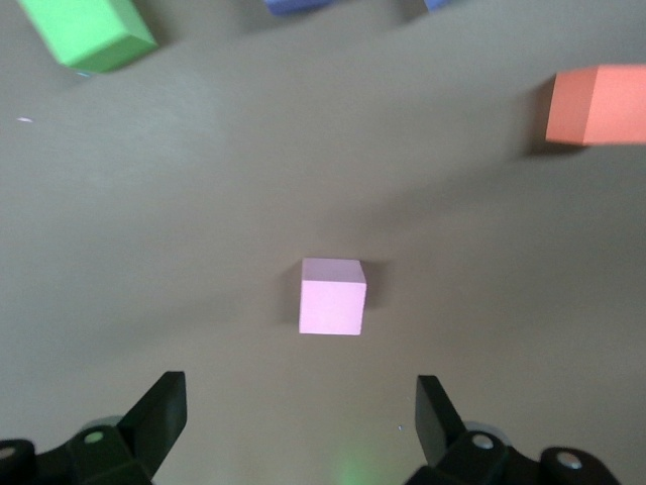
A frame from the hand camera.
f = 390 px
### Check whether the camera can see a green block.
yes

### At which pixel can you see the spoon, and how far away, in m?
I'd need a view that shows the spoon, and this one doesn't.

### Let me know the depth of the orange block. Reply in plain English.
Roughly 0.329 m from the viewpoint.

